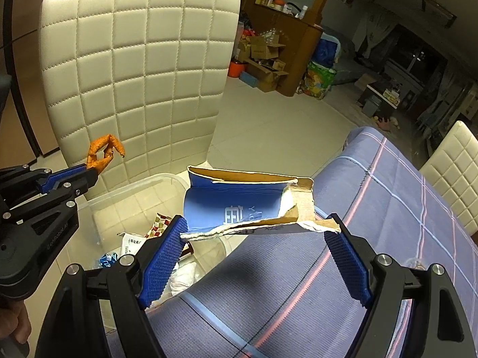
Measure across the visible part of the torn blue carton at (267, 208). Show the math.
Physical span ≈ 8.2 cm
Endpoints: (184, 202), (314, 212)
Span in the image = √((314 − 184)² + (212 − 202)²) = 130 px
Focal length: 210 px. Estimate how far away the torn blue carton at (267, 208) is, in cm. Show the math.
Distance from the camera = focal length × physical span / span in the image = 210 × 8.2 / 130 = 13.2 cm
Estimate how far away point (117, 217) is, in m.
0.431
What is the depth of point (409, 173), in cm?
40.5
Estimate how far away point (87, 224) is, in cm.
33.8
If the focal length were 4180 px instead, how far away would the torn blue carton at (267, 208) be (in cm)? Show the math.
Distance from the camera = focal length × physical span / span in the image = 4180 × 8.2 / 130 = 263.7 cm
